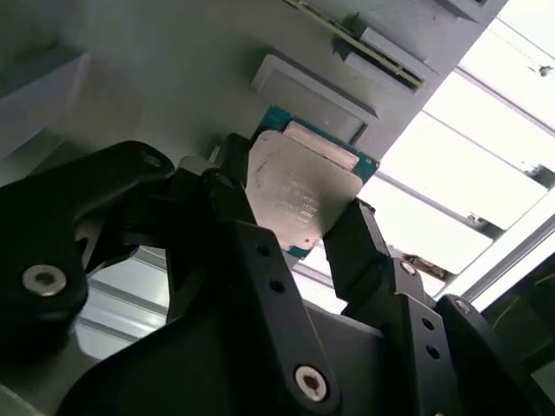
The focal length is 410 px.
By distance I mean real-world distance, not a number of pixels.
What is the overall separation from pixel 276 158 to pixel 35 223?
0.281ft

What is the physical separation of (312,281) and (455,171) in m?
0.106

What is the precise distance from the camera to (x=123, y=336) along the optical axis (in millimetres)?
291

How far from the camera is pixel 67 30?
169mm

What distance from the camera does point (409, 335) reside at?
0.088 metres

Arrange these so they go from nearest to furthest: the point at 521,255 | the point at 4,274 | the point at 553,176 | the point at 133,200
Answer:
the point at 4,274 → the point at 133,200 → the point at 553,176 → the point at 521,255

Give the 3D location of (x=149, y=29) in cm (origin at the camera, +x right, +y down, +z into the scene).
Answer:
(-5.5, -7.6, 16.9)

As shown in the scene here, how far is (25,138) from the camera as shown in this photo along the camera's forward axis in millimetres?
154

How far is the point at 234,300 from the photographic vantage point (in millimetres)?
79

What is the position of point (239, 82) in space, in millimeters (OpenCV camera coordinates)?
(-17, -57, 182)

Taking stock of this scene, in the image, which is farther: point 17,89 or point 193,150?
point 193,150

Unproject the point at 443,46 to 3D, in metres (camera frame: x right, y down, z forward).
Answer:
(0.071, -0.069, 0.171)

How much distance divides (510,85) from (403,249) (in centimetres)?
10.3

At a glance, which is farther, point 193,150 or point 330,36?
point 193,150

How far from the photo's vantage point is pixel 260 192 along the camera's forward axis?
0.491 feet

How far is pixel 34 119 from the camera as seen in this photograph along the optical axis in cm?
15.4

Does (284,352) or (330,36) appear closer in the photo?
(284,352)

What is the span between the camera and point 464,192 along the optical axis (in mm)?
220

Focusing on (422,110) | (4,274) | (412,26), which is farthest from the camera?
(422,110)

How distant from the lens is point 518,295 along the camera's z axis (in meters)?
1.353

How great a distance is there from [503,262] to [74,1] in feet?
0.869

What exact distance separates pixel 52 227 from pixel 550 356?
6.128 ft

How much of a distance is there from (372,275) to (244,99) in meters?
0.102
